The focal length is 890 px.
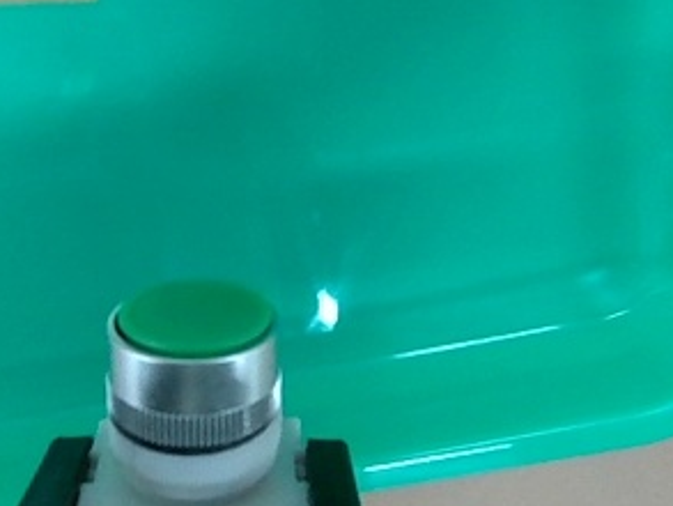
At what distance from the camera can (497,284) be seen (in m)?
0.261

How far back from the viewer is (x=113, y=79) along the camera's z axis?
0.206 meters

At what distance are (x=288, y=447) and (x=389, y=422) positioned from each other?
0.120 metres

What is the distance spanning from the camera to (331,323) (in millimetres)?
265

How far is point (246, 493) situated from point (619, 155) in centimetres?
13.7

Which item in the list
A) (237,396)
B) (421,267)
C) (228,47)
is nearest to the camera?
(237,396)

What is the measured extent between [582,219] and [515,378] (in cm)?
5.4

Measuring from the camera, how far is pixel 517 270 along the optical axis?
10.16 inches

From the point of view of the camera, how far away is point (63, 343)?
261 millimetres

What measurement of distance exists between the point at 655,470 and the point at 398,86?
0.174 m

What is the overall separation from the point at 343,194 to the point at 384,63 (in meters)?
0.039

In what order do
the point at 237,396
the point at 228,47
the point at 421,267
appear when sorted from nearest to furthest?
the point at 237,396 < the point at 228,47 < the point at 421,267

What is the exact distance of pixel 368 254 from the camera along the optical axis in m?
0.248

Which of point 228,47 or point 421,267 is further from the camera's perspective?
point 421,267

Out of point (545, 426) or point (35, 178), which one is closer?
point (35, 178)

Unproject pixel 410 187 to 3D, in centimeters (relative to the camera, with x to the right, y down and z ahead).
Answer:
(1.9, -1.8, 23.6)

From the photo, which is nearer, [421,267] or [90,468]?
[90,468]

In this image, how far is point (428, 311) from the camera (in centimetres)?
26.6

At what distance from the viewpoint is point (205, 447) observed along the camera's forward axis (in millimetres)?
140

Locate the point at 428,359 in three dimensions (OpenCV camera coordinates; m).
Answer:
(0.027, 0.031, 0.275)

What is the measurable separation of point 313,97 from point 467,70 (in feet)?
0.123

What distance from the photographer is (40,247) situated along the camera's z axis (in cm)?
23.8

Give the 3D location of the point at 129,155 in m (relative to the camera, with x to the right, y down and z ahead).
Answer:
(-0.053, -0.025, 0.222)
